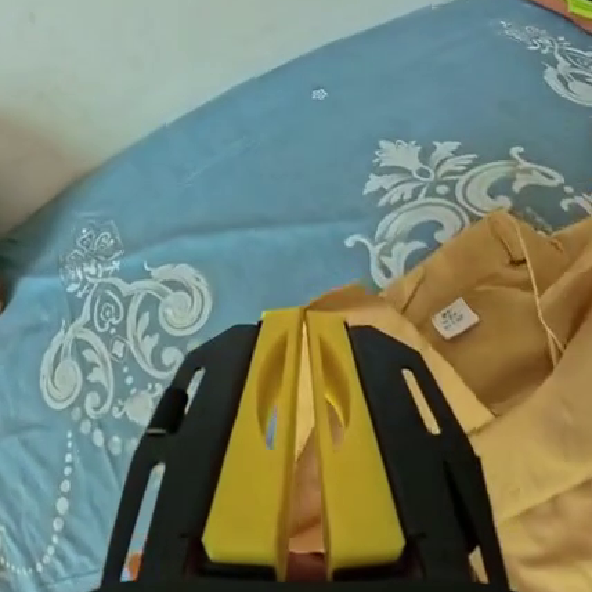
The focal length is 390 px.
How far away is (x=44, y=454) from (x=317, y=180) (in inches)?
27.32

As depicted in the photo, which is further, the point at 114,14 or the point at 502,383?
the point at 114,14

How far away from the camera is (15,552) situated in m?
0.489

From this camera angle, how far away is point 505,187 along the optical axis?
1.937 feet

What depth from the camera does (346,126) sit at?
0.741 meters

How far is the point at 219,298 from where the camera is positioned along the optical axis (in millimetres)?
625

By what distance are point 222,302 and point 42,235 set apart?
590 millimetres

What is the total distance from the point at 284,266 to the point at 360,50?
0.650 m

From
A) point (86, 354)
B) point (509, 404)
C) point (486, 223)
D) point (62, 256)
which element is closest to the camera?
point (509, 404)

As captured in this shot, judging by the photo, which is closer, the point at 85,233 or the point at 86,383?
the point at 86,383

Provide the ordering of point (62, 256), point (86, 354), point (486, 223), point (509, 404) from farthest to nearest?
point (62, 256), point (86, 354), point (486, 223), point (509, 404)

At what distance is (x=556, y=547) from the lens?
0.317 metres

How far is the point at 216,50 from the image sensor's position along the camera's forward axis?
0.860 m

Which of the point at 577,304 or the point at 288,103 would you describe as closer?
the point at 577,304

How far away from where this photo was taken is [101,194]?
85.3 centimetres

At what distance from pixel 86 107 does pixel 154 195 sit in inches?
12.83

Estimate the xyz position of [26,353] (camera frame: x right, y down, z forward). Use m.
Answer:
(-0.559, 0.108, 0.692)

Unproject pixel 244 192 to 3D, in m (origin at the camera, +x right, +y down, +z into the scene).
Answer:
(-0.097, -0.195, 0.721)

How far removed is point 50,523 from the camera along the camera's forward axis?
1.659 ft

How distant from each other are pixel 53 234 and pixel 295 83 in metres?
0.680

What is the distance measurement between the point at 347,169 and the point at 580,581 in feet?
2.322

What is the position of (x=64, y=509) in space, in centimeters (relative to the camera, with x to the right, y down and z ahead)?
(-38.5, 34.2, 51.3)

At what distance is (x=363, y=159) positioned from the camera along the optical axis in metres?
0.687
